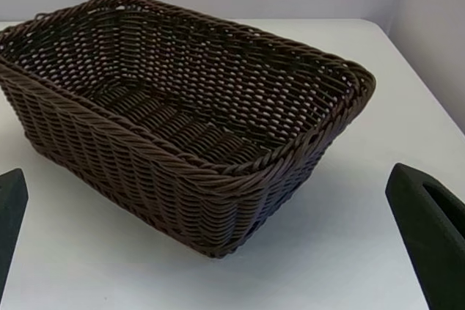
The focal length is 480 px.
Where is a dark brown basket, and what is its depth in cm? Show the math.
Location: (188, 109)
Endpoints: (98, 190), (207, 16)
Apparent span = √((207 - 98)² + (190 - 16)²) = 205 px
Actual span ≈ 21.1 cm
Distance = focal length · actual span / apparent span = 480 · 21.1 / 205 = 49.4 cm
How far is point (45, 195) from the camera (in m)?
0.46
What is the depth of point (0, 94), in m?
0.61
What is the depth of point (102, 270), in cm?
39.1
